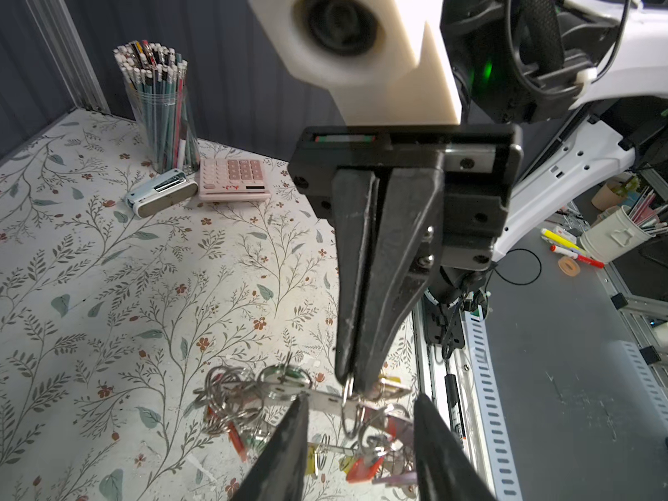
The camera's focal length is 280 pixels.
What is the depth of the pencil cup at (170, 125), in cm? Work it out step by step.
True size ≈ 8.7 cm
Endpoints: (140, 133), (192, 120)
Size in the image = √((192 - 140)² + (133 - 120)²) = 54 px
Distance = focal length × true size / size in the image = 280 × 8.7 / 54 = 45.1 cm
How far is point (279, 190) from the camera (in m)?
0.59
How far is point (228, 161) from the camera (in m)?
0.57
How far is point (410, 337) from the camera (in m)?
0.47
